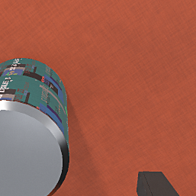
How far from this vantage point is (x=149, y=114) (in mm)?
311

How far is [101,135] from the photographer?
31.4cm

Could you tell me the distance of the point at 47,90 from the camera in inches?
8.92

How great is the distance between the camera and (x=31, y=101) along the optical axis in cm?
19.1

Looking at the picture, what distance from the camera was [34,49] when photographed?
0.281 metres
